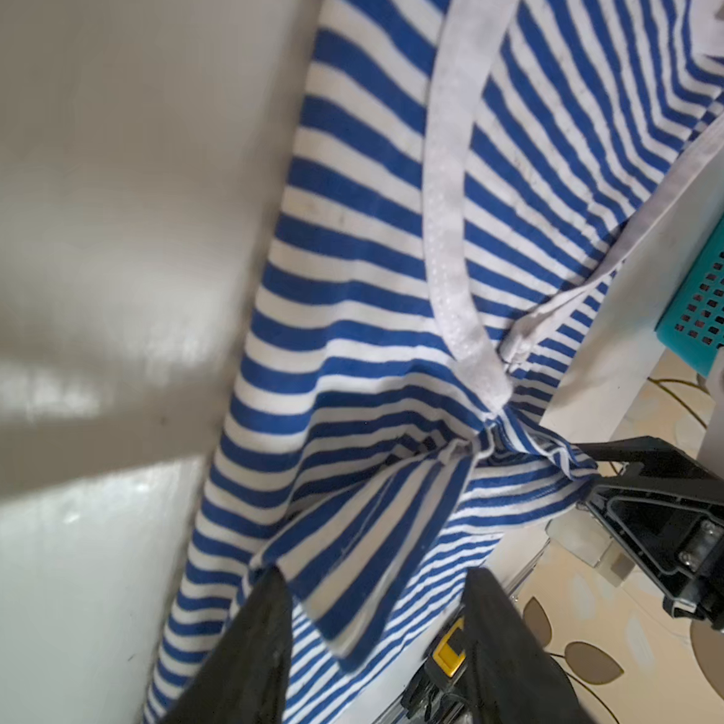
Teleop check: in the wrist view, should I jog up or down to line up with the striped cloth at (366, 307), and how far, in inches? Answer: 2.0 in up
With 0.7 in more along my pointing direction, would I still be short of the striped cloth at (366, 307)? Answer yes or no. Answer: Yes
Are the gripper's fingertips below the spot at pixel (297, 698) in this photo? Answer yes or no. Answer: No
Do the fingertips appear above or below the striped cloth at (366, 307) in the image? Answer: Below
